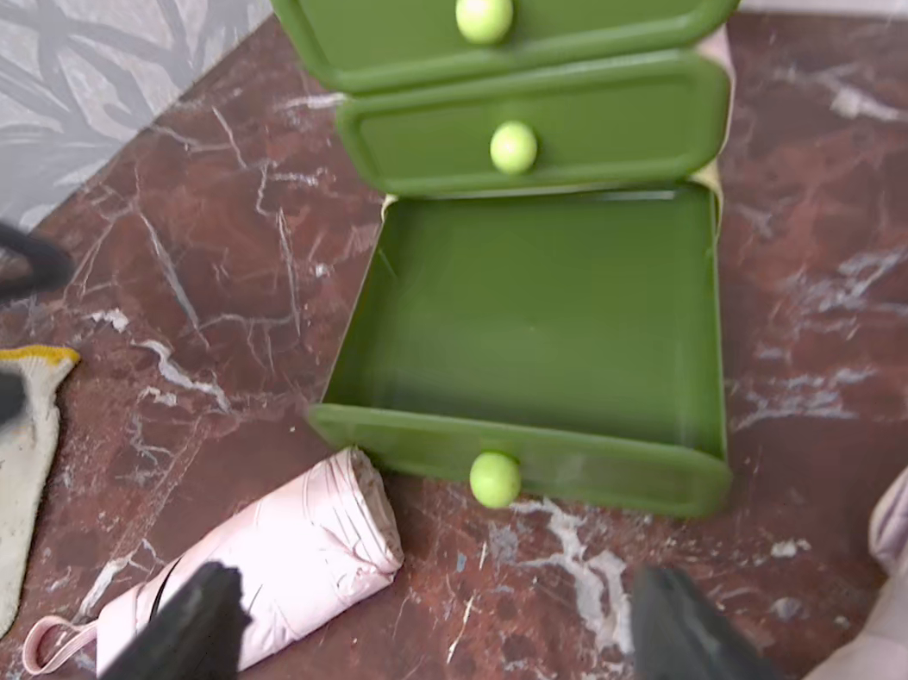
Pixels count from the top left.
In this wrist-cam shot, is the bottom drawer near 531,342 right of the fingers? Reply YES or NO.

YES.

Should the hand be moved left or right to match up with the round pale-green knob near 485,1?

Right.

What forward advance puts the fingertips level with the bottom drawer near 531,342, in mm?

About 226 mm.

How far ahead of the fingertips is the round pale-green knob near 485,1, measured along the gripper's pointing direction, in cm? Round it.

About 19 cm.

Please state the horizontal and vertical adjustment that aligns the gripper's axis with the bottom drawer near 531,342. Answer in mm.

Right 55 mm, down 110 mm.

